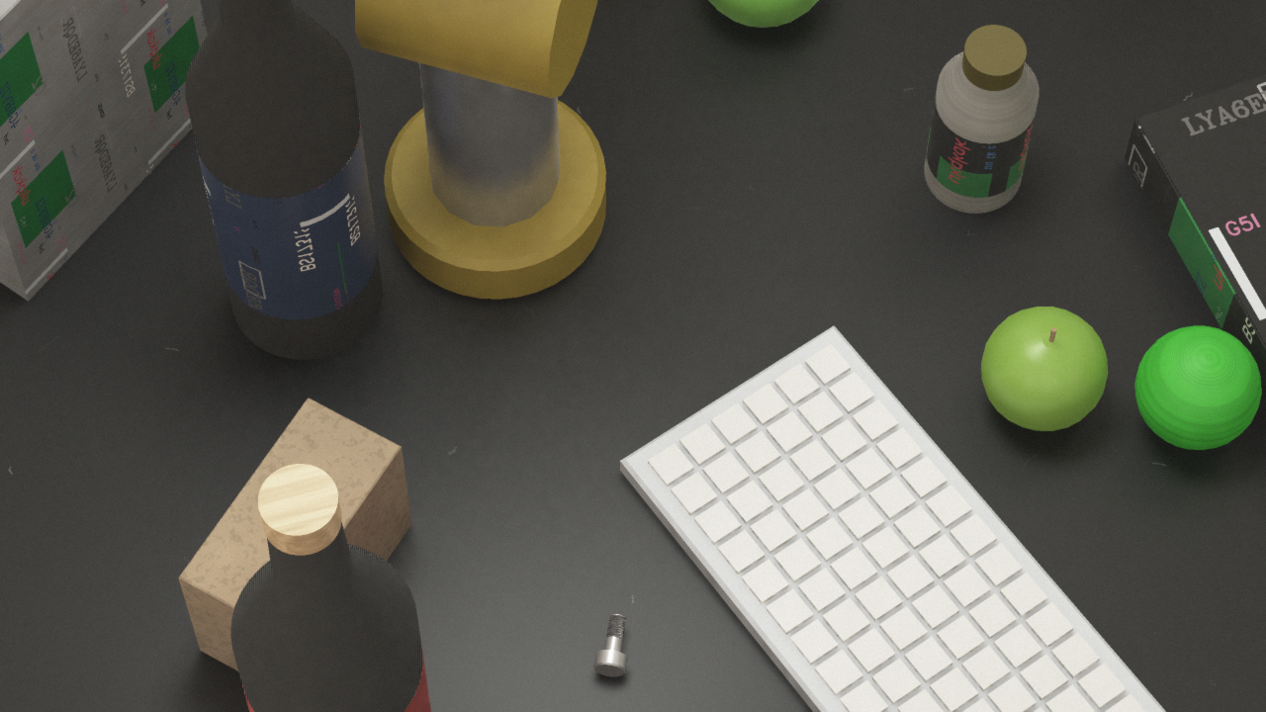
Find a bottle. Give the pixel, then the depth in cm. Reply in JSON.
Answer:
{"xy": [982, 123], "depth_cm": 148.4}

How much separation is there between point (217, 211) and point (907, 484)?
353mm

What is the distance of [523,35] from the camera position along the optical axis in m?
1.343

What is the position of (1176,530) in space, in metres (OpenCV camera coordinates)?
(0.262, 0.084, 1.464)

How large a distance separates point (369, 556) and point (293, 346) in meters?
0.292

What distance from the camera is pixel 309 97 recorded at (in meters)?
1.338

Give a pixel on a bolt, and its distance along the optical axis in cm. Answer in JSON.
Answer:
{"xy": [611, 652], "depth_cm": 141.5}

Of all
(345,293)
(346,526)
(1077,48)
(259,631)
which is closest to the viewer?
(259,631)

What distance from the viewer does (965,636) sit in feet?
4.652

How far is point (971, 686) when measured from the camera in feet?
4.611

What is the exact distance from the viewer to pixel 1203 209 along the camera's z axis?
4.959ft

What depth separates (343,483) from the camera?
1.384 meters

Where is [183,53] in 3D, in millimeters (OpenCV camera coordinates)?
(-225, -151, 1523)

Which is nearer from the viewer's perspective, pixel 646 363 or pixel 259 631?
pixel 259 631

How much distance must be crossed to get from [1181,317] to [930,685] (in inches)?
9.79

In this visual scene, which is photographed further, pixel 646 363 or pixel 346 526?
pixel 646 363

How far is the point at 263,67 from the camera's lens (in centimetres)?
131.9

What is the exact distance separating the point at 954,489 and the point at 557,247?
23.0 centimetres

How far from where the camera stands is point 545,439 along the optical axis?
4.879 ft
